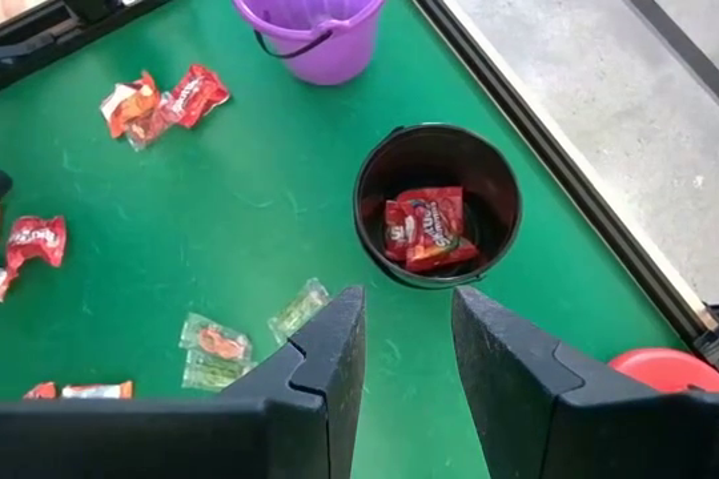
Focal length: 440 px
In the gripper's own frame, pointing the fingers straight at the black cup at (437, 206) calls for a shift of 5.2 cm right and 7.9 cm down.
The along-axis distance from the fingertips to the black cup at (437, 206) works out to 35.4 cm.
